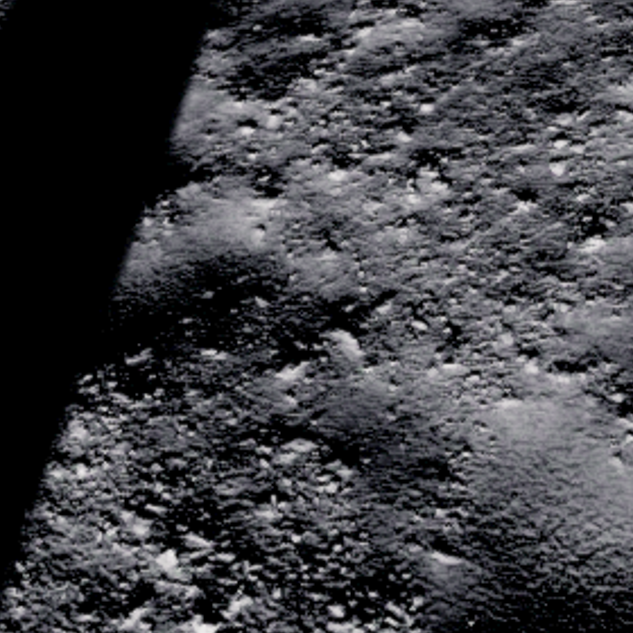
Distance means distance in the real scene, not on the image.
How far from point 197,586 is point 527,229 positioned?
196 cm

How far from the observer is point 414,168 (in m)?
3.41

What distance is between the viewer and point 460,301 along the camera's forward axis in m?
3.00

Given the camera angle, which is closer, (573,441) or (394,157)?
(573,441)

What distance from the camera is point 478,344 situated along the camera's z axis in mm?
2883

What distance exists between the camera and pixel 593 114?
128 inches

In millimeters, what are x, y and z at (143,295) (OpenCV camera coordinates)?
(-829, -104, 3481)

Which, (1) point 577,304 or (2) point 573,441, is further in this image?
(1) point 577,304

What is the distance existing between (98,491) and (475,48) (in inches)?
109

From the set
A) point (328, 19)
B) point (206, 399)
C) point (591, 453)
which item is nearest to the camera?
point (591, 453)

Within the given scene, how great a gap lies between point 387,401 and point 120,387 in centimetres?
120

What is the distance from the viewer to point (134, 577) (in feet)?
9.05

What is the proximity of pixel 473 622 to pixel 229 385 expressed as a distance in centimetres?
135

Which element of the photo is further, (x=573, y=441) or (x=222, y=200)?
(x=222, y=200)

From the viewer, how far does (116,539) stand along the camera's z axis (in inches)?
112

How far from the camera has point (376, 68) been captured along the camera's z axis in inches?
150

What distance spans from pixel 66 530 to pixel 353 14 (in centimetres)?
305

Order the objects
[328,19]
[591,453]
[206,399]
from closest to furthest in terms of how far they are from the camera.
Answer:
1. [591,453]
2. [206,399]
3. [328,19]

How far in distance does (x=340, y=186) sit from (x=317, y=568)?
178cm

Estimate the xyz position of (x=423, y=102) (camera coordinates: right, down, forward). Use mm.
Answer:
(531, -1056, 3591)

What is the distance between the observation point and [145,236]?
3.69m

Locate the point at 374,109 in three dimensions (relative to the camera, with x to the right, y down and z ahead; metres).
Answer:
(0.29, -1.04, 3.67)

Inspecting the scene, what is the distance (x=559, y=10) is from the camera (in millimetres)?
3615
